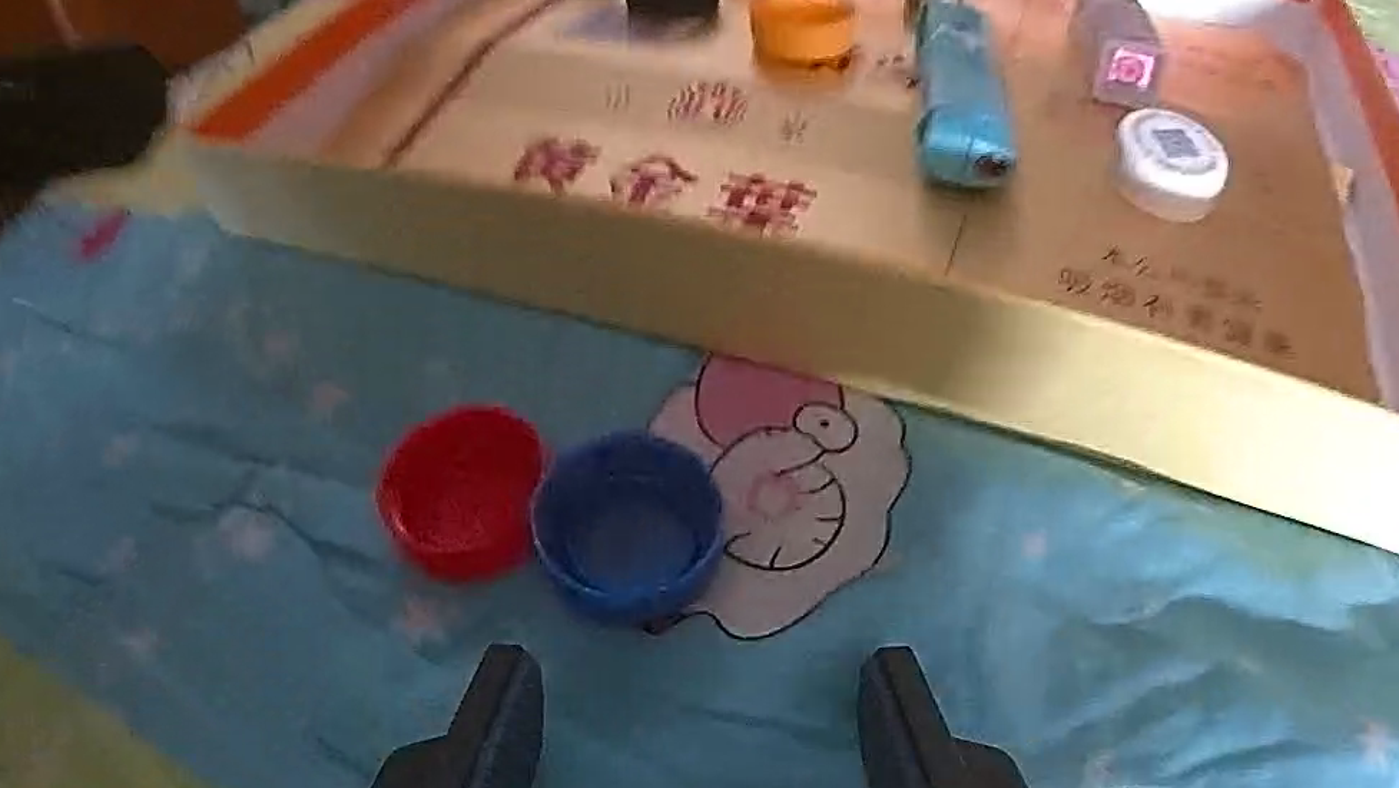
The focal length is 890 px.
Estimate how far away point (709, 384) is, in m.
0.168
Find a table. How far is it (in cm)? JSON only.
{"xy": [1226, 750], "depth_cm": 11.5}
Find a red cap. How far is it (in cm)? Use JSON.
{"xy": [460, 487], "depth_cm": 15.0}
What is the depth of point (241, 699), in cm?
13.4
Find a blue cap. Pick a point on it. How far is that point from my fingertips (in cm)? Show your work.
Where the fingertips would meet: pixel (714, 684), depth ≈ 12.9 cm
Blue cap: pixel (627, 523), depth ≈ 14.3 cm
Ahead = object depth - fingertip depth = 14.3 - 12.9 = 1.4 cm
Right of the fingertips ≈ -1.4 cm
Down from the fingertips ≈ -2.3 cm
Distance = sqrt(ahead^2 + right^2 + down^2) = sqrt(1.4^2 + (-1.4)^2 + (-2.3)^2) = 3.0 cm
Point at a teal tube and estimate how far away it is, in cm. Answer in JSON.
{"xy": [961, 101], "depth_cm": 19.2}
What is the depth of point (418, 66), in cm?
24.8
